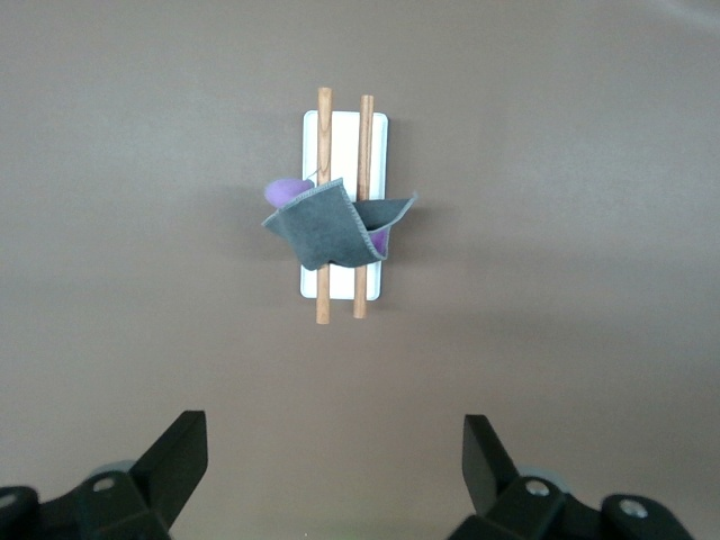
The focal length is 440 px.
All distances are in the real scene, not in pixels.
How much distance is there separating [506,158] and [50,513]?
570 mm

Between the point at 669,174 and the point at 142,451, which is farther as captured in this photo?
the point at 142,451

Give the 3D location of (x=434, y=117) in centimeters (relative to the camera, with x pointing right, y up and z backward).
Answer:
(9.1, 20.1, -55.7)

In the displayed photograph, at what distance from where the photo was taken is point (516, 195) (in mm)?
574

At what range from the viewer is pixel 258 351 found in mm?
609

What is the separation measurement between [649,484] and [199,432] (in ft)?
2.443

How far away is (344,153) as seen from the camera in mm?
557

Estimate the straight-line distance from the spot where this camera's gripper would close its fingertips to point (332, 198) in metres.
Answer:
0.267

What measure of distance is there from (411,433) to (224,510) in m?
0.306

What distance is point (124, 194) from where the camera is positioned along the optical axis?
57.0 cm

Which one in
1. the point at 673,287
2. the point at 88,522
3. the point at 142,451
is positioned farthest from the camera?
the point at 142,451

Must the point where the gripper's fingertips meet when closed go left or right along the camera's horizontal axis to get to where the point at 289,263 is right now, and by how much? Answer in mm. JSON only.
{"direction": "left", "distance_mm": 89}

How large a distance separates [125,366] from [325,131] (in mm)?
442

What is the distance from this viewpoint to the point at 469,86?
0.550 meters

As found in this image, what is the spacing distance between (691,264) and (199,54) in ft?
2.314

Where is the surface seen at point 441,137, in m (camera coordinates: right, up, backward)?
(0.100, 0.177, -0.561)

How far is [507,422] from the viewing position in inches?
24.77

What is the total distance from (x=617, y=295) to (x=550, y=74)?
30.7 centimetres

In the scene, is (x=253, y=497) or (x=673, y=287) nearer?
(x=673, y=287)

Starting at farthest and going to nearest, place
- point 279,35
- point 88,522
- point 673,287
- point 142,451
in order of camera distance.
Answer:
point 142,451, point 673,287, point 279,35, point 88,522

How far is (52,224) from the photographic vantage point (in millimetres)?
577

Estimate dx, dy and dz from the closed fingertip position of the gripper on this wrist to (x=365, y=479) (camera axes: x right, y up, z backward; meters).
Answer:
(0.013, -0.242, -0.480)

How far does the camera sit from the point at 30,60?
54.1 cm

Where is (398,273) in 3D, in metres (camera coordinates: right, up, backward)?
(0.048, 0.001, -0.591)

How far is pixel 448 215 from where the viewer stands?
0.578m

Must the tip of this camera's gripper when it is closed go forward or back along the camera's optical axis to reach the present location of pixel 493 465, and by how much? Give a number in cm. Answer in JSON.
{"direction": "back", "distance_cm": 4.7}

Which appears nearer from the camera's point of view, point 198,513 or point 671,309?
point 671,309
